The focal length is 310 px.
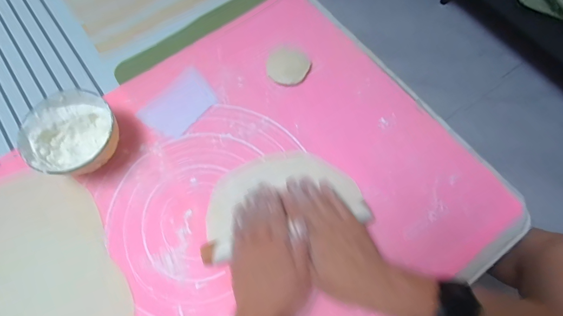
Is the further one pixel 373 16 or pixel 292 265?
pixel 373 16

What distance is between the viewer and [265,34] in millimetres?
514

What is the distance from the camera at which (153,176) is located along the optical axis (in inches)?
17.33

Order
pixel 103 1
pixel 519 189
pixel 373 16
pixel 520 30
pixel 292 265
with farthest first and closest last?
pixel 373 16
pixel 519 189
pixel 520 30
pixel 103 1
pixel 292 265

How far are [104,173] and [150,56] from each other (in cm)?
20.6

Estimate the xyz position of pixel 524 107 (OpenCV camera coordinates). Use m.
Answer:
(0.784, -0.163, 0.999)

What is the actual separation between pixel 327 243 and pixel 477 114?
0.95 meters

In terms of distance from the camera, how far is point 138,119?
46.6 cm

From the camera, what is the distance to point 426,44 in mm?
1121

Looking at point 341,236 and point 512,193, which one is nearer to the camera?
point 341,236

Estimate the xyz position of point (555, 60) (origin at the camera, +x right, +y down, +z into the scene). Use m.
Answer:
(0.775, -0.274, 0.874)

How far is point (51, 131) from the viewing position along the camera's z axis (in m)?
0.42

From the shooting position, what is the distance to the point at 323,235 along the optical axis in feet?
1.18

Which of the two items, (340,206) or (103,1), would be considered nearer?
(340,206)

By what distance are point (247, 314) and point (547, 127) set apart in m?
1.12

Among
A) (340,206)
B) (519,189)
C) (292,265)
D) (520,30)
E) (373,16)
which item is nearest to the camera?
(292,265)

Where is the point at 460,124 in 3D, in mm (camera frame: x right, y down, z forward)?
(617, -116, 1063)

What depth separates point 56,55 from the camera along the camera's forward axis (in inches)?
20.27

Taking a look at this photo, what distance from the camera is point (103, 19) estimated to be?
613 millimetres

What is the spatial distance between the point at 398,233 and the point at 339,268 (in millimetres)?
111

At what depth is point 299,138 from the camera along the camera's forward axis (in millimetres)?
456

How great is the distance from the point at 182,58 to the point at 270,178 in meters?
0.26

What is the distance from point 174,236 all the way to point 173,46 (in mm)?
314
